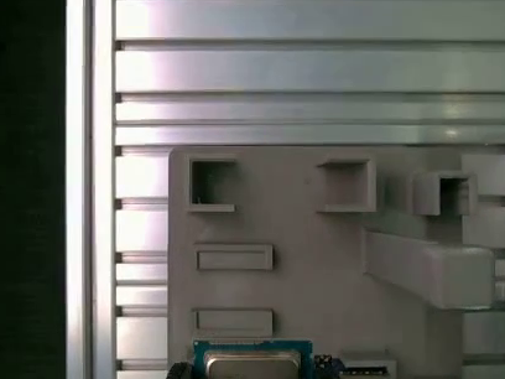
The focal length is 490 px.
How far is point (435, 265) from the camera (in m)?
0.226
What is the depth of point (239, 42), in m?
0.372
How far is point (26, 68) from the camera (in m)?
1.234
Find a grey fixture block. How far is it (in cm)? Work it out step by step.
Location: (451, 276)
Edge pixels: (424, 300), (433, 242)
Apparent span = sqrt((433 - 424)^2 + (300 - 242)^2) = 59 px
Actual span: about 2.8 cm
Depth = focal length * actual span / apparent span = 490 * 2.8 / 59 = 23.3 cm
